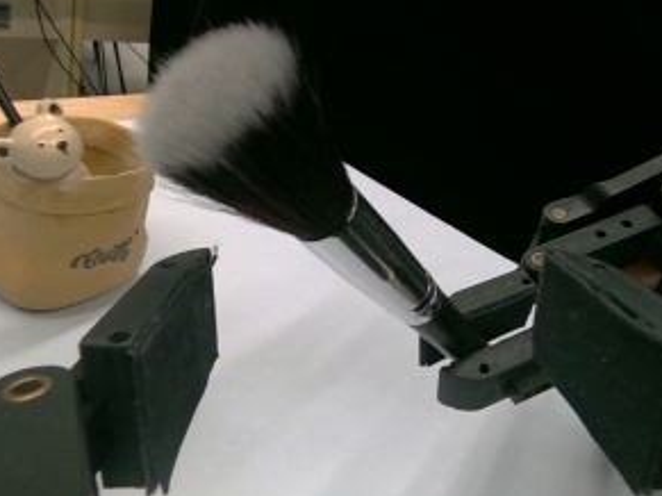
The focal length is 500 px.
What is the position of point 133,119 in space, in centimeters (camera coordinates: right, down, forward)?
(-19.7, -12.8, 48.8)

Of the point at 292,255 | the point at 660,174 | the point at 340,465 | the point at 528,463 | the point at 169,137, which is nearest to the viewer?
the point at 169,137

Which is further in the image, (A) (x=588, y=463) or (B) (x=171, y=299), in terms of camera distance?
(A) (x=588, y=463)

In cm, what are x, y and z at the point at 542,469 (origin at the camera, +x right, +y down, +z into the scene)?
(11.6, 12.1, 26.9)

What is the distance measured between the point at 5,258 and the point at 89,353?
20.1 cm

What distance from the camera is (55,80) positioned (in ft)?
4.874

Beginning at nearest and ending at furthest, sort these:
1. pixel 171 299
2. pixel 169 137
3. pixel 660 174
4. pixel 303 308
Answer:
pixel 169 137 → pixel 171 299 → pixel 660 174 → pixel 303 308

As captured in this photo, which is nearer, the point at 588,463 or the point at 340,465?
the point at 340,465

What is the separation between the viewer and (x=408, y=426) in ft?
0.867

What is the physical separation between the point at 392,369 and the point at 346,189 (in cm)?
23.8

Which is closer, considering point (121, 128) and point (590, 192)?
point (590, 192)

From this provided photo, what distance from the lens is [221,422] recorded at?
0.758 feet

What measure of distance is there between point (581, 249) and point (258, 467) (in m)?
0.161

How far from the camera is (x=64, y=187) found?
0.214 meters

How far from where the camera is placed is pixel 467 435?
27.3 centimetres

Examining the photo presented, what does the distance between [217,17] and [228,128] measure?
1.405 metres

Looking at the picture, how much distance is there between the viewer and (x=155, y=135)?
2.42 inches

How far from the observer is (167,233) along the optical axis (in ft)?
1.105

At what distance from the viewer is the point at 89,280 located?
0.821 ft

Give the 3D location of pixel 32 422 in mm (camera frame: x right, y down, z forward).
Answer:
(-37, 21, 59)

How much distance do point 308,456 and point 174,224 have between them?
0.193 m

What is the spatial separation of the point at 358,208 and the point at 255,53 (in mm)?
30

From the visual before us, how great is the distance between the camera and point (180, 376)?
8.4cm
